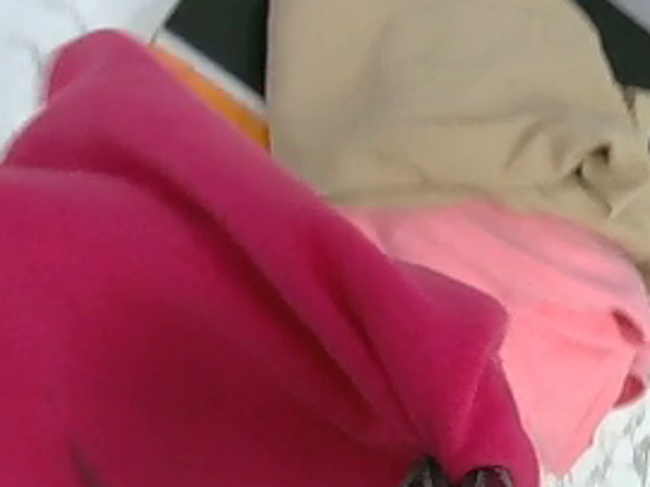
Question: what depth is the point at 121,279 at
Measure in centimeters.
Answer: 17.7cm.

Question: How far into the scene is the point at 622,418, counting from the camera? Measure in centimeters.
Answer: 57.3cm.

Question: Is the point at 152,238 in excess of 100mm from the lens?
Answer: Yes.

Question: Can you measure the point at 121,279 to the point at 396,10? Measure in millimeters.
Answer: 368mm.

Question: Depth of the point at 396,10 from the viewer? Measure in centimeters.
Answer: 51.4cm.

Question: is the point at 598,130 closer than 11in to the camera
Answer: No.

